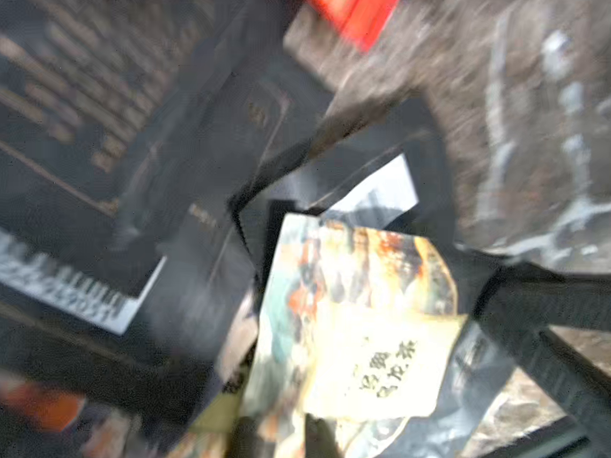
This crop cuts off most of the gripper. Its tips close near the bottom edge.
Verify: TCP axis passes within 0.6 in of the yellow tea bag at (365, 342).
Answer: No
